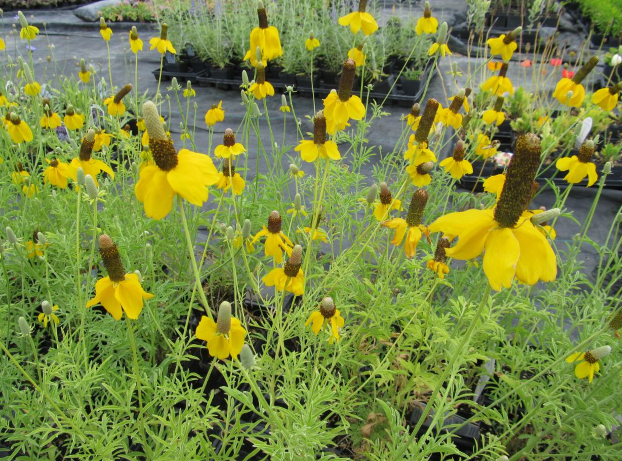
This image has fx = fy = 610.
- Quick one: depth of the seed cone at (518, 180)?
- 8.2 in
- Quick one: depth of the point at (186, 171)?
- 8.8 in
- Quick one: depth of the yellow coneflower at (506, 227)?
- 8.6 in
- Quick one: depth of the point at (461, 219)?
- 8.9 in
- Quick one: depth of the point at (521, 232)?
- 8.7 in
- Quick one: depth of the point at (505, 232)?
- 8.6 in
